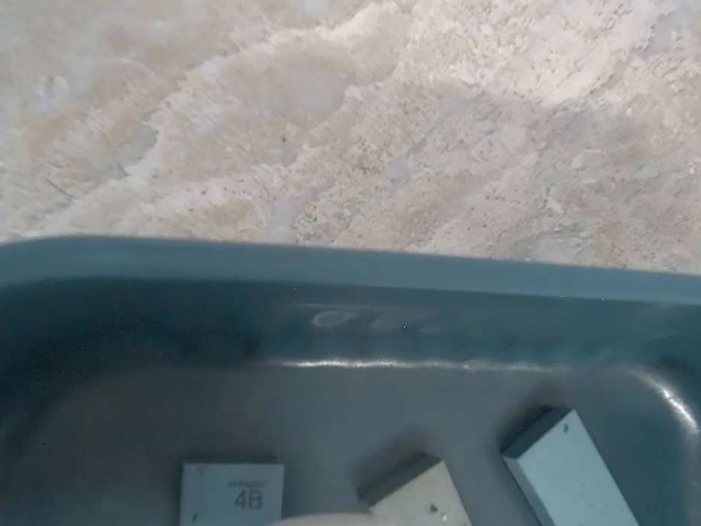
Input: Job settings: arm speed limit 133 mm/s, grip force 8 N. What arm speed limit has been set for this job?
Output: 133 mm/s
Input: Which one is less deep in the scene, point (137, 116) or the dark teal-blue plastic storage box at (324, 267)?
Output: The dark teal-blue plastic storage box at (324, 267) is closest.
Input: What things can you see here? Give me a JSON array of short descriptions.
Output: ["teal-blue plastic container", "pale block marked 4B", "pale block with dark specks", "pale block with a small dark mark near one end", "beige marble-look surface"]
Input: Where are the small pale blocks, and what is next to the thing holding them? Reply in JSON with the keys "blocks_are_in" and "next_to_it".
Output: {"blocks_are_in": "teal-blue plastic container", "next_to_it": "beige marble-look surface"}
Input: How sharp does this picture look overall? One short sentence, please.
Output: The picture is rather soft and slightly blurry.
